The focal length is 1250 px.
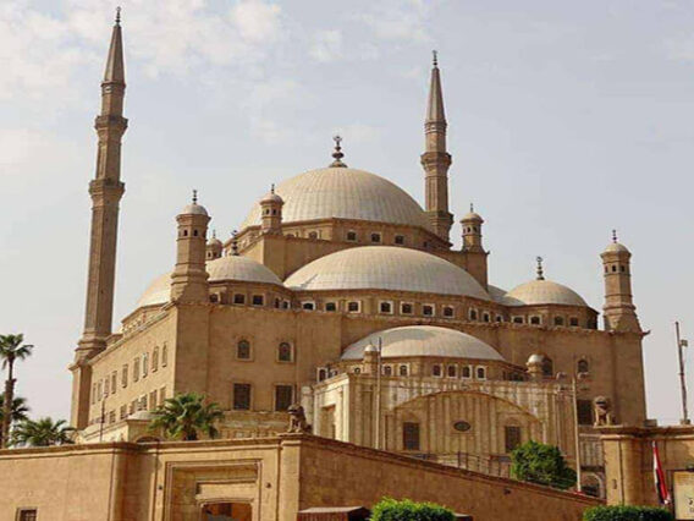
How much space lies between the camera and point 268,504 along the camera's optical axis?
26.0 meters

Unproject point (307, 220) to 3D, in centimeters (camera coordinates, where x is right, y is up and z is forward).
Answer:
(-193, 193, 6077)

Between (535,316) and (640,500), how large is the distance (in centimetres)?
3151

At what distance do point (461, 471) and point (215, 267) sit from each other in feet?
82.8

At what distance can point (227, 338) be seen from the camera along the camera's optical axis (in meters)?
50.2

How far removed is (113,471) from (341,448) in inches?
195

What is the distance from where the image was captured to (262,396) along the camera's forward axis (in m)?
50.1

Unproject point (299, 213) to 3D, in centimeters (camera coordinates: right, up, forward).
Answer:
(-231, 231, 6131)

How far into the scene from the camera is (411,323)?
176ft

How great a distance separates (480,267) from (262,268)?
1302 centimetres

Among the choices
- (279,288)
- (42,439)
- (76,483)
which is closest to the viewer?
(76,483)

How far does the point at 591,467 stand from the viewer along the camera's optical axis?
156 ft

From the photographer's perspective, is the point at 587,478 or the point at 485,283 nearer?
the point at 587,478

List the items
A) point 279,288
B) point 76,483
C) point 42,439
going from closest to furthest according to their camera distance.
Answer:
point 76,483 < point 42,439 < point 279,288

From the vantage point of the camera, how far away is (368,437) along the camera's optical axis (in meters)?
46.0

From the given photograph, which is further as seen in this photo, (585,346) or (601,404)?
(585,346)

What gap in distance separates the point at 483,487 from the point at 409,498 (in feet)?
10.1

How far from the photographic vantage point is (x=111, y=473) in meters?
26.9

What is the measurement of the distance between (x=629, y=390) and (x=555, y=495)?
22.5 meters

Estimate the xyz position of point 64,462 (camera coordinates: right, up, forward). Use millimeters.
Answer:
(-6286, -4494, 27844)

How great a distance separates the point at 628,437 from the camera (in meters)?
26.7

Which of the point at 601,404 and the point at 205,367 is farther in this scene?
the point at 205,367

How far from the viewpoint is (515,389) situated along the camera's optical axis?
4766 centimetres
